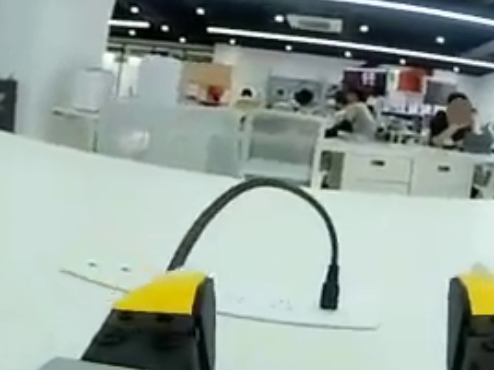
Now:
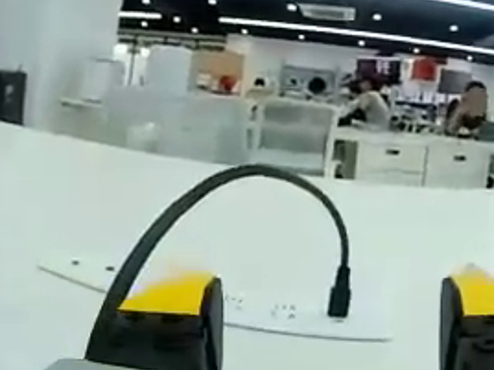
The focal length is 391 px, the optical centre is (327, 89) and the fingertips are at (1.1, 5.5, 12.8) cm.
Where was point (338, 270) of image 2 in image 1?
[329, 268]
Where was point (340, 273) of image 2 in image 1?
[330, 271]
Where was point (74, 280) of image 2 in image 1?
[93, 281]
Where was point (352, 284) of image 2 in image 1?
[341, 280]
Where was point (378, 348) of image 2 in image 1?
[367, 336]
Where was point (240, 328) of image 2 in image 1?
[236, 318]
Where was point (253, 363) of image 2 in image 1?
[250, 350]
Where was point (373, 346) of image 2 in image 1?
[361, 334]
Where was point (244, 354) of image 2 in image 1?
[241, 342]
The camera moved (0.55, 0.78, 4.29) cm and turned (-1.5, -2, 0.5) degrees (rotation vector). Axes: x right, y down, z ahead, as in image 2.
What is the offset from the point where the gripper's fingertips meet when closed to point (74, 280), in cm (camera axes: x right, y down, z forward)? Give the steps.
In image 1: (93, 281)
Lens distortion: too large to triangulate
Estimated depth ≈ 24.1 cm
Right of the camera ≈ -20.6 cm
Down from the camera ≈ 15.6 cm
Offset = (right, down, depth) - fingertips = (-20.6, 15.6, 24.1) - (1.1, 5.5, 12.8) = (-21.7, 10.1, 11.3) cm
Would closing now pinch that exact spot? no
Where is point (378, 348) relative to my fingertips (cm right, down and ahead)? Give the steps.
In image 1: (367, 336)
Lens distortion: too large to triangulate
Estimated depth ≈ 23.3 cm
Right of the camera ≈ 3.7 cm
Down from the camera ≈ 18.5 cm
Offset = (right, down, depth) - fingertips = (3.7, 18.5, 23.3) - (1.1, 5.5, 12.8) = (2.6, 13.0, 10.5) cm
Would closing now pinch that exact spot? no
